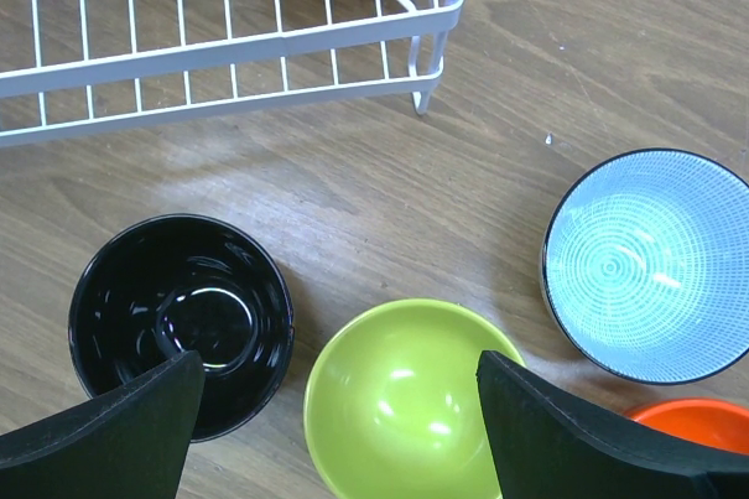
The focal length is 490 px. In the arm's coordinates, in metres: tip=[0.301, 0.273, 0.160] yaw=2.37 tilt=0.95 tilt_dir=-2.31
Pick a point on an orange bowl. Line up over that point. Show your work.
Orange bowl: pixel (697, 422)
Where the gripper would land: (354, 354)
Gap right in the image ≈ 0.175 m
Gap up in the image ≈ -0.036 m
Image right, in the arm's axes = (cos(yaw), sin(yaw)) = (cos(2.37), sin(2.37)) = (-0.717, 0.697)
Image up, in the arm's axes = (-sin(yaw), cos(yaw)) = (-0.697, -0.717)
Move = gap right × image right + gap up × image up = 0.175 × (-0.717, 0.697) + (-0.036) × (-0.697, -0.717) = (-0.100, 0.148) m
Goal = tip + move = (0.301, 0.273) + (-0.100, 0.148) = (0.201, 0.421) m
Distance to move = √((-0.100)² + 0.148²) = 0.179 m
Lined up before moving (within 0.02 m)? 0.179 ≥ 0.02, so no
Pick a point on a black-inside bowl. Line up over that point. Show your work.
Black-inside bowl: pixel (182, 316)
Where the gripper would land: (354, 354)
Gap right in the image ≈ -0.104 m
Gap up in the image ≈ 0.022 m
Image right, in the arm's axes = (cos(yaw), sin(yaw)) = (cos(2.37), sin(2.37)) = (-0.717, 0.697)
Image up, in the arm's axes = (-sin(yaw), cos(yaw)) = (-0.697, -0.717)
Move = gap right × image right + gap up × image up = -0.104 × (-0.717, 0.697) + 0.022 × (-0.697, -0.717) = (0.059, -0.088) m
Goal = tip + move = (0.301, 0.273) + (0.059, -0.088) = (0.360, 0.185) m
Distance to move = √(0.059² + (-0.088)²) = 0.106 m
Lined up before moving (within 0.02 m)? 0.106 ≥ 0.02, so no
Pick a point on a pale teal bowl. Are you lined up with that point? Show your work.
Pale teal bowl: pixel (650, 263)
Where the gripper would land: (354, 354)
Gap right in the image ≈ 0.165 m
Gap up in the image ≈ 0.049 m
Image right, in the arm's axes = (cos(yaw), sin(yaw)) = (cos(2.37), sin(2.37)) = (-0.717, 0.697)
Image up, in the arm's axes = (-sin(yaw), cos(yaw)) = (-0.697, -0.717)
Move = gap right × image right + gap up × image up = 0.165 × (-0.717, 0.697) + 0.049 × (-0.697, -0.717) = (-0.152, 0.080) m
Goal = tip + move = (0.301, 0.273) + (-0.152, 0.080) = (0.149, 0.353) m
Distance to move = √((-0.152)² + 0.080²) = 0.172 m
Lined up (within 0.02 m)? 0.172 ≥ 0.02, so no
